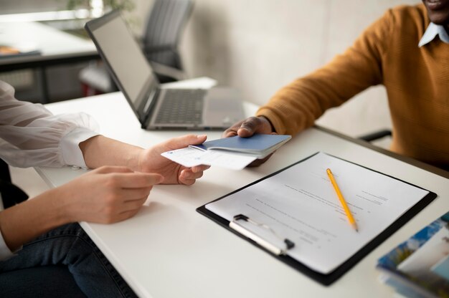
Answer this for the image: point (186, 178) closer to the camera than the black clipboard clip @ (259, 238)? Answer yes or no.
no
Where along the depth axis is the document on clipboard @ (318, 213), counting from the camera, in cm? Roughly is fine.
96
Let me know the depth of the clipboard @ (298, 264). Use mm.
864
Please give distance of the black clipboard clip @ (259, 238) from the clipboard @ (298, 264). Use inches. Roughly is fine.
3
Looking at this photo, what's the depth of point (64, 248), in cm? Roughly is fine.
109
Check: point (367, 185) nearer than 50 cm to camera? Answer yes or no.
no
